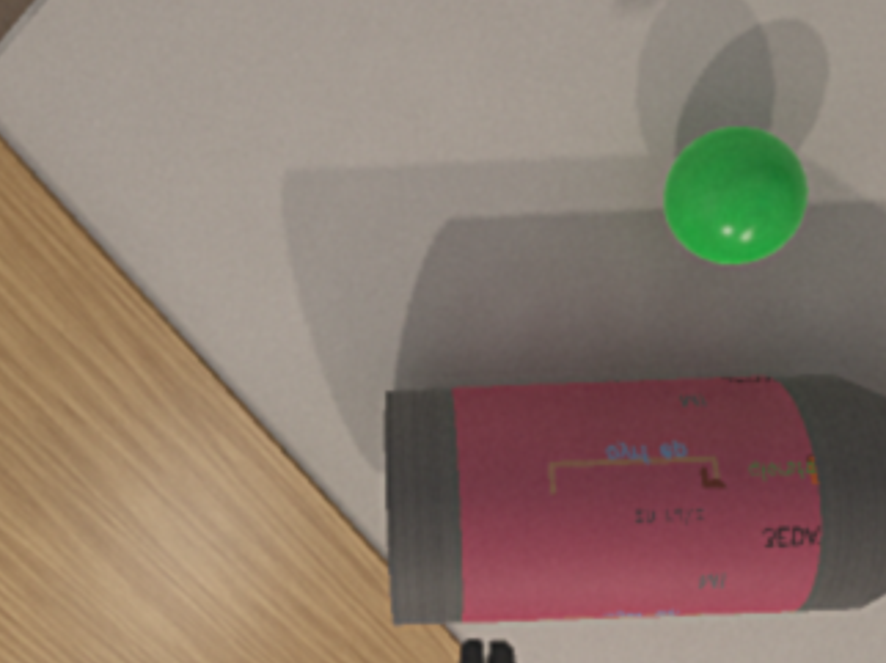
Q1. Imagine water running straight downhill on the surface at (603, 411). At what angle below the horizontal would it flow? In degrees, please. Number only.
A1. 83

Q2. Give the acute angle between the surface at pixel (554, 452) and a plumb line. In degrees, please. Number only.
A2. 30

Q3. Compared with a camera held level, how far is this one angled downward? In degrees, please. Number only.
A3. 62

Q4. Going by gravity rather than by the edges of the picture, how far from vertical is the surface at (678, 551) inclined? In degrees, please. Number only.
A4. 77

